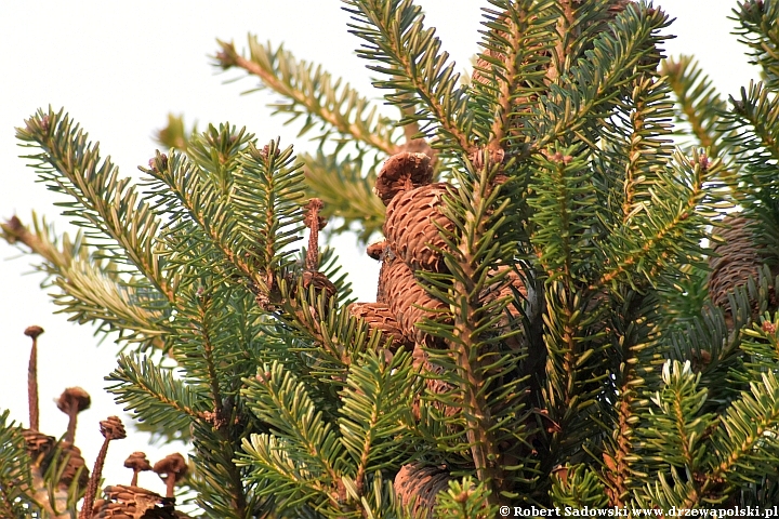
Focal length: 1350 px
true length of the fir tree branch at (96,196)	142 mm
the fir tree branch at (96,196) - width	42 mm
